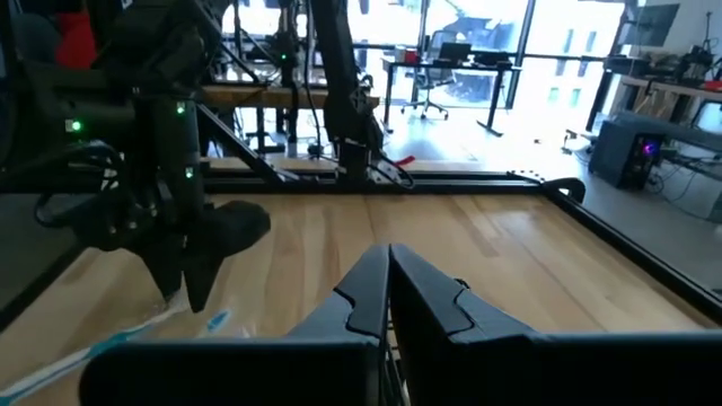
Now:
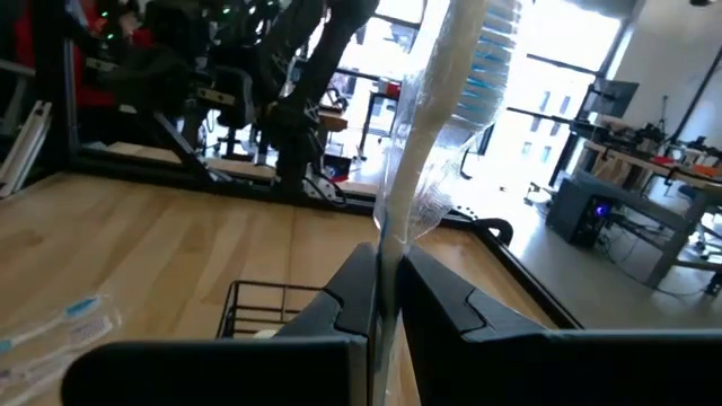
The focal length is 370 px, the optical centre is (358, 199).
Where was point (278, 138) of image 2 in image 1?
[342, 131]
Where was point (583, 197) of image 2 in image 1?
[628, 138]
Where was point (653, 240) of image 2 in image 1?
[711, 172]
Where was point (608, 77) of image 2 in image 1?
[640, 3]
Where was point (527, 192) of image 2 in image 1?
[564, 140]
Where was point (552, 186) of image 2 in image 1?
[590, 131]
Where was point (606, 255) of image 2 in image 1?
[660, 195]
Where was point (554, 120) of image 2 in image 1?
[582, 59]
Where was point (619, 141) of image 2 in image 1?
[663, 71]
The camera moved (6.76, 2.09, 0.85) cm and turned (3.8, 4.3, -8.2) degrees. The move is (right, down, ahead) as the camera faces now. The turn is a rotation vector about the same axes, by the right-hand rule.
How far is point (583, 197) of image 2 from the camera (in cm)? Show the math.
Match in image 1: (628, 138)
Lens distortion: small
With the camera's turn undone = (628, 138) rotated by (-3.8, -4.3, 8.2) degrees = (590, 200)
Shift in x = 590 − 583 = 7 px, too small to triangulate
Depth by eye ≈ 302.5 cm
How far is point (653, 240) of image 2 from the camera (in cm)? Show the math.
Match in image 1: (711, 172)
Lens distortion: small
With the camera's turn undone = (711, 172) rotated by (-3.8, -4.3, 8.2) degrees = (661, 243)
Shift in x = 661 − 653 = 8 px, too small to triangulate
Depth by eye ≈ 275.8 cm
